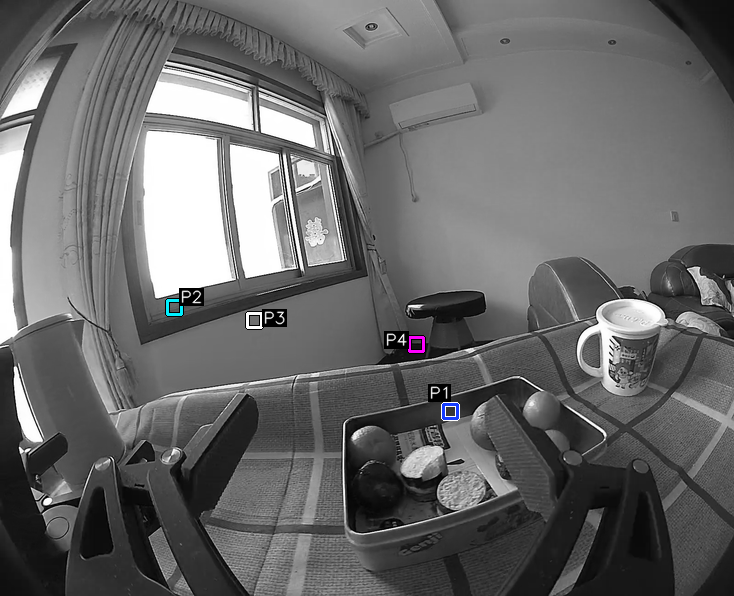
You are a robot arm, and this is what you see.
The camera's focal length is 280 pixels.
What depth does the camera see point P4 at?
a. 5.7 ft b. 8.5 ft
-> b
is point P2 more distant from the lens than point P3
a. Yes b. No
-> b
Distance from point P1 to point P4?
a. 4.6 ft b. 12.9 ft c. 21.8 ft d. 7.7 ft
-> d
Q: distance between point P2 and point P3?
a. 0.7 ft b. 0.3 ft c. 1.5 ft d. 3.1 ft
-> c
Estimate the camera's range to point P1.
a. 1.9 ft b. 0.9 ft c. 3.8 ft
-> b
